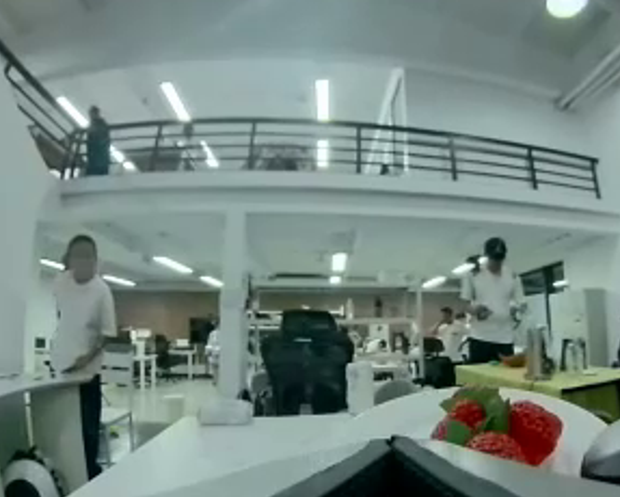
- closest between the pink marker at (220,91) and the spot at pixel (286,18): not found
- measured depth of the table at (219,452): 0.70 m
